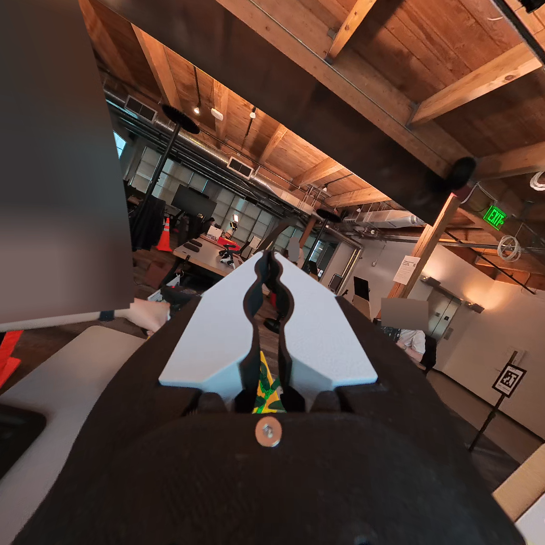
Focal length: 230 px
Q: Is point <161, 202> at a shallower depth than point <340, 72>?
A: No.
Q: From the camera's point of view, which is nearer: point <203, 340> or point <310, 34>?
A: Point <203, 340>.
Q: What distance separates point <318, 33> from the camera?
A: 7.9 feet.
Q: What is the depth value of point <490, 452>?
A: 9.6 feet.
Q: How far away from the viewer does point <62, 345> sit?
A: 4.6 feet.
